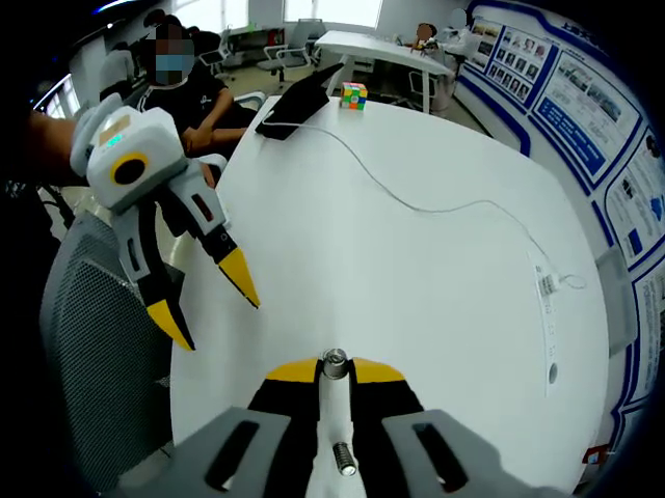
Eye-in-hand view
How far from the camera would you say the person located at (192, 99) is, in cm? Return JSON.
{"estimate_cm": 48.6}
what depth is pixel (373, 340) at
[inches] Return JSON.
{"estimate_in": 8.7}
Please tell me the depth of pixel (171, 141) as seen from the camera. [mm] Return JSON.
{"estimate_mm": 95}
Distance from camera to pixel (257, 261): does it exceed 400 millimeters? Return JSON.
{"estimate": false}
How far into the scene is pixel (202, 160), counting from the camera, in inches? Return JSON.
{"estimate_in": 22.0}
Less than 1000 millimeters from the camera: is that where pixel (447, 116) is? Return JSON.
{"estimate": false}
